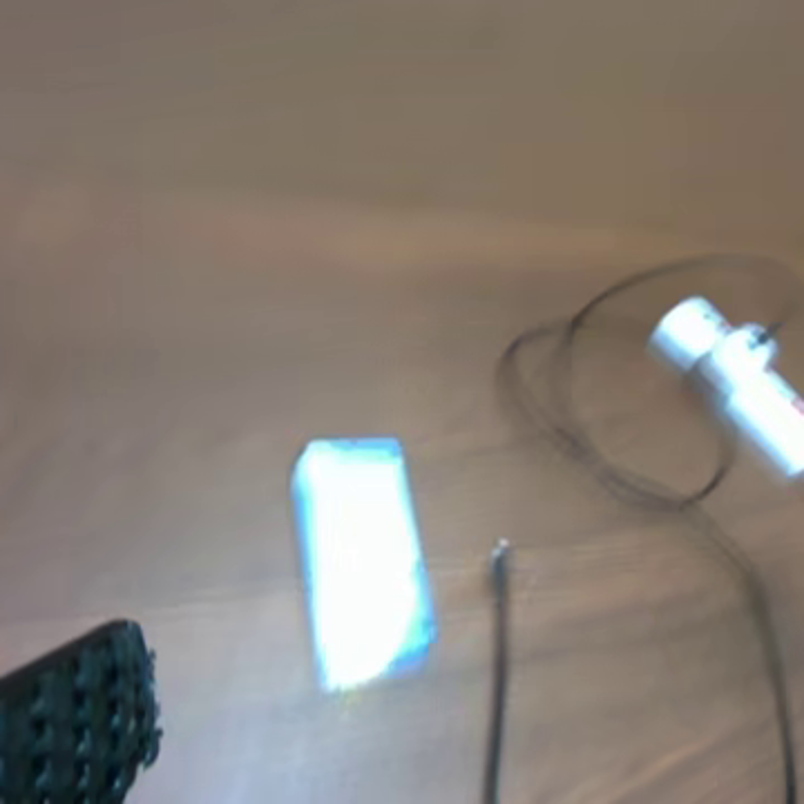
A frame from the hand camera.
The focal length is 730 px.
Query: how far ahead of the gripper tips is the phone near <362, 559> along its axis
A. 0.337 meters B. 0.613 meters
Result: A
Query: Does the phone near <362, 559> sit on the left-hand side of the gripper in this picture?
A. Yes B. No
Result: A
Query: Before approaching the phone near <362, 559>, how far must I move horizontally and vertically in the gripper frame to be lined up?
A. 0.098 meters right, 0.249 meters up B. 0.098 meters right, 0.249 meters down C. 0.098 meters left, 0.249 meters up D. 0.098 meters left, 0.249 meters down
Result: D
